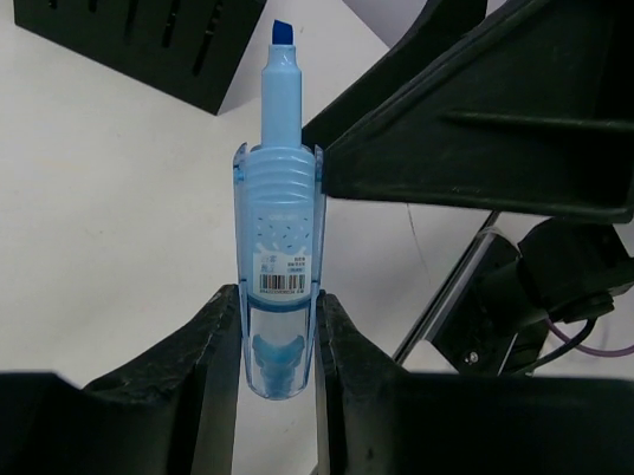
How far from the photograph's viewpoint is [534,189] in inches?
5.02

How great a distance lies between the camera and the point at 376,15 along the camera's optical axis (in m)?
0.69

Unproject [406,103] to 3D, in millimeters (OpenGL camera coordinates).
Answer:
(23, 34, -120)

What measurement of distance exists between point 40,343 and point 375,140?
0.894ft

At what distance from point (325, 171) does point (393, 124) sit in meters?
0.02

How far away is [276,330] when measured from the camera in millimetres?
141

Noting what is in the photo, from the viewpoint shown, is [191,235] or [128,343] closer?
[128,343]

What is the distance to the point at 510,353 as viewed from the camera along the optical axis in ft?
1.56

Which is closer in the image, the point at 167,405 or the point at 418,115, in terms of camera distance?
the point at 167,405

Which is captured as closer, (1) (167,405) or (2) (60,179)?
(1) (167,405)

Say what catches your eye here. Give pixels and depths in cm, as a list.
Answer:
- blue highlighter (279, 240): 12.9 cm

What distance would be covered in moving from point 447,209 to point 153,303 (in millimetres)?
362

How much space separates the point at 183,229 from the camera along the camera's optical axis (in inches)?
14.87

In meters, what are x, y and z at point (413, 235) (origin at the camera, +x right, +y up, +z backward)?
(0.103, 0.002, -0.507)

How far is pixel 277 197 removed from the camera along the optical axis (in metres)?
0.13

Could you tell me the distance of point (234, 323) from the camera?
12.1 centimetres

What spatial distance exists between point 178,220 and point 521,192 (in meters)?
0.30

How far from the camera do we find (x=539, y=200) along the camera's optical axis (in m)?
0.13
